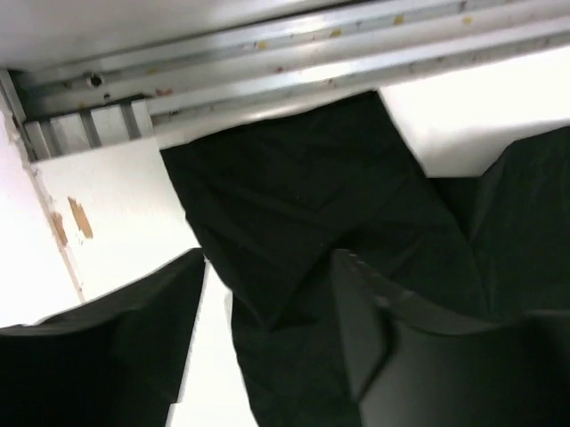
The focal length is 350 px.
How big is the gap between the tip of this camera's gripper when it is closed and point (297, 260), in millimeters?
111

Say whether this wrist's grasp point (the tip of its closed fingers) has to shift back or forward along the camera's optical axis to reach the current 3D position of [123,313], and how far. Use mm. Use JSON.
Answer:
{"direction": "back", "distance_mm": 71}

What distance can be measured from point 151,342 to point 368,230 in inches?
7.74

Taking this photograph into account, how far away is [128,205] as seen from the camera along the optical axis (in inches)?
9.84

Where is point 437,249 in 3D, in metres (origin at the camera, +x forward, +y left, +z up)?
(0.263, -0.114, -0.024)

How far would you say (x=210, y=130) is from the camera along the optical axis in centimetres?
24.2

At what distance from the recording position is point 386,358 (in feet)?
0.256

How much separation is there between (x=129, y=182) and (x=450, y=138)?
0.767 feet

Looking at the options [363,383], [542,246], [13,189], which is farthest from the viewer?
[542,246]

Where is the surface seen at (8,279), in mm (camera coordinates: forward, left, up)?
(251, 203, -45)

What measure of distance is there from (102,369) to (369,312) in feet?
0.206

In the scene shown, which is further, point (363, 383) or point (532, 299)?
point (532, 299)

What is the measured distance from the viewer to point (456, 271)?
267 millimetres

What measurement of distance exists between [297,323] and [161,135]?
17.1cm

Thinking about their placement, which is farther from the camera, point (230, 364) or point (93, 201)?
point (230, 364)

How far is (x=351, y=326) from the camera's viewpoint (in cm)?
11.6

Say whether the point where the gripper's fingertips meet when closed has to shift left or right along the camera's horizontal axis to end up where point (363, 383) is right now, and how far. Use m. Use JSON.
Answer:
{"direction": "right", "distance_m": 0.028}

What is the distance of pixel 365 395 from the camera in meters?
0.097

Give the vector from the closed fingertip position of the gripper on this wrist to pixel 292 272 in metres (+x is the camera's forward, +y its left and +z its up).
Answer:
(0.110, -0.010, -0.024)

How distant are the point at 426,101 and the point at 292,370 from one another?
0.229 metres

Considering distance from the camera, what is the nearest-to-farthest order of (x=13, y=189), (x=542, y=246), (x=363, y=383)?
(x=363, y=383) < (x=13, y=189) < (x=542, y=246)

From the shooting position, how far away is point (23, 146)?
235 mm

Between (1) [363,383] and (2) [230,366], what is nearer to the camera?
(1) [363,383]

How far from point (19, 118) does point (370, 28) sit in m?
0.256

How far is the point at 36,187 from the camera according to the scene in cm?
23.9

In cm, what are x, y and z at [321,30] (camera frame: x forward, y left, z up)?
(25.3, -2.5, 13.7)

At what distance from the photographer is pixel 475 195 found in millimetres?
257
